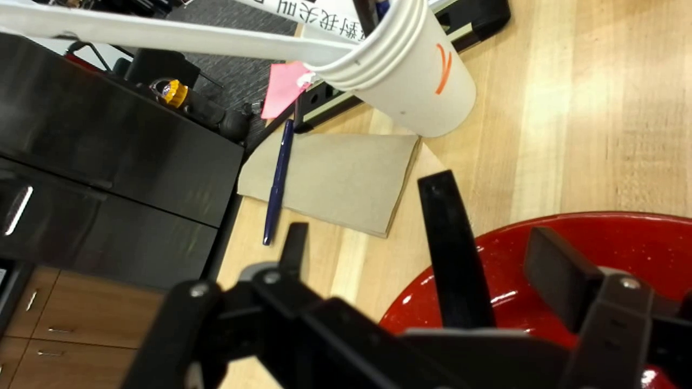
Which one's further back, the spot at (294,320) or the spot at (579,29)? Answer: Farther: the spot at (579,29)
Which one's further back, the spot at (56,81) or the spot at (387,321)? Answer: Farther: the spot at (56,81)
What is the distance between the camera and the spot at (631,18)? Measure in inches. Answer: Looks like 9.0 inches.
